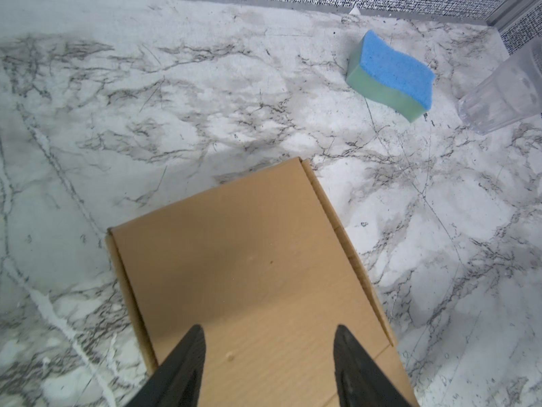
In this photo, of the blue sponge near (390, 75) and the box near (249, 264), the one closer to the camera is the box.
